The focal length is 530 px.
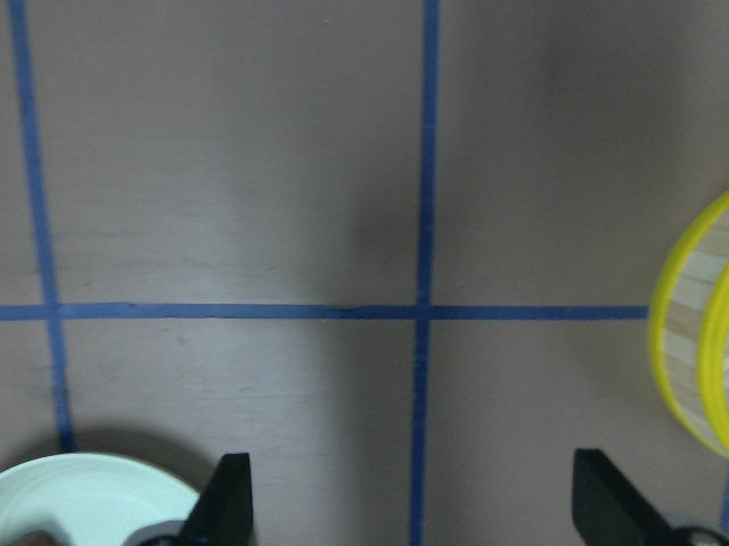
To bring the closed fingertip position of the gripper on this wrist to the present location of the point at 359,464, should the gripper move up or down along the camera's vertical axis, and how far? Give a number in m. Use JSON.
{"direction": "down", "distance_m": 0.079}

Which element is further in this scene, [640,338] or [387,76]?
[640,338]

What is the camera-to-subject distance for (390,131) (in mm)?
331

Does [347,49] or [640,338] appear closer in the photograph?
[347,49]

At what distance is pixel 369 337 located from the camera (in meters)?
0.36

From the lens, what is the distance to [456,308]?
0.36 meters

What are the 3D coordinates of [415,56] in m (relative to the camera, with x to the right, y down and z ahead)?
(0.028, -0.133, 0.323)

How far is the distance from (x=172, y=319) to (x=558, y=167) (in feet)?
0.89

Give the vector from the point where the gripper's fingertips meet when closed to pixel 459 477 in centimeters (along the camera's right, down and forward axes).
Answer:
(5.4, 9.1, 22.3)

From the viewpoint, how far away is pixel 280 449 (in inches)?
14.57

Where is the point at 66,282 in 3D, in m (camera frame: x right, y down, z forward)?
(-0.194, 0.007, 0.337)

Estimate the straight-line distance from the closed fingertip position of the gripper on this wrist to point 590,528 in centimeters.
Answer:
5.2

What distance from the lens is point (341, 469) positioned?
376mm

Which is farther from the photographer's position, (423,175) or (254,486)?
(254,486)

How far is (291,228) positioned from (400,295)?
0.278 ft

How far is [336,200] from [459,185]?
80 millimetres

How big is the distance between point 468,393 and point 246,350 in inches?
6.16

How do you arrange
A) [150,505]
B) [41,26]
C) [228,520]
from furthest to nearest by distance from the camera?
[150,505] > [41,26] > [228,520]

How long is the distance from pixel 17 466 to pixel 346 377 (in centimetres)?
21.6

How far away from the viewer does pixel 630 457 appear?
38.9 cm

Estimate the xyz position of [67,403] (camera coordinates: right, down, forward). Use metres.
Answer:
(-0.203, 0.088, 0.353)

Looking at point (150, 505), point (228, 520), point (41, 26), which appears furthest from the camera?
point (150, 505)

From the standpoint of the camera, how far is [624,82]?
13.16 inches

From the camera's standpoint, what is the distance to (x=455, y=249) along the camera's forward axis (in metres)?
0.35

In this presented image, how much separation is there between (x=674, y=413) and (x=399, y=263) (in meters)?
0.23

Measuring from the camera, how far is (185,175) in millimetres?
329

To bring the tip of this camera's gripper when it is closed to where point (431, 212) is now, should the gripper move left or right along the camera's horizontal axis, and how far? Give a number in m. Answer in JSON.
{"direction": "right", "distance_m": 0.028}
